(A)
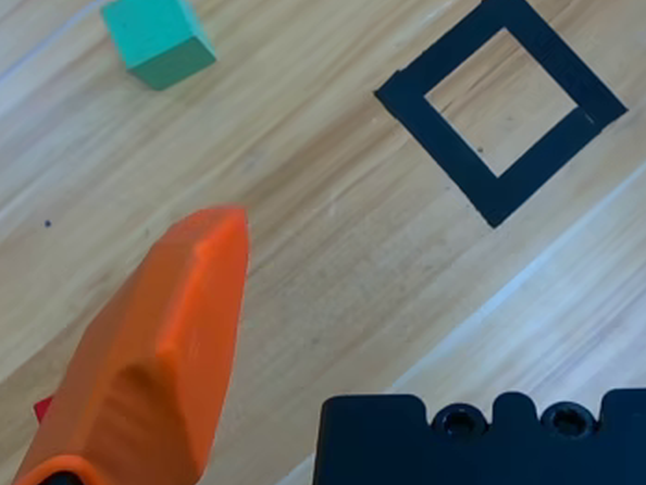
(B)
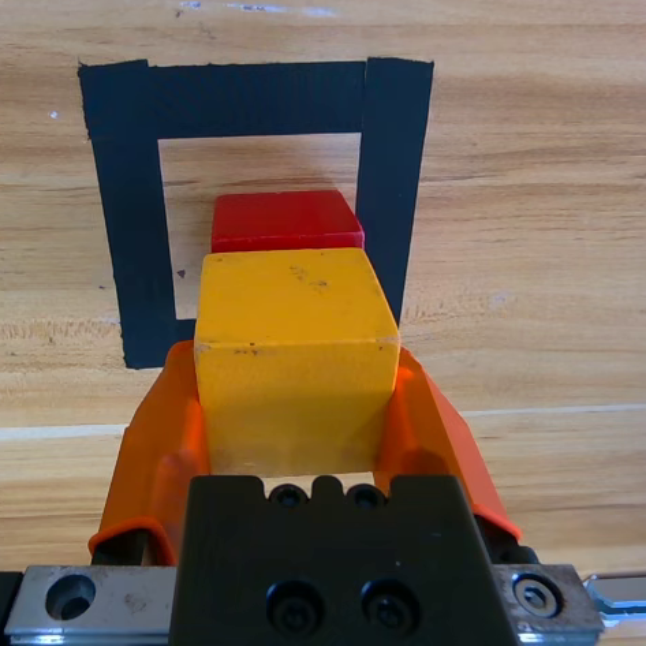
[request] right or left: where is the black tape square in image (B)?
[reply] Left.
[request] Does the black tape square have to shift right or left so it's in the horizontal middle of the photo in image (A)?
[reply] Left.
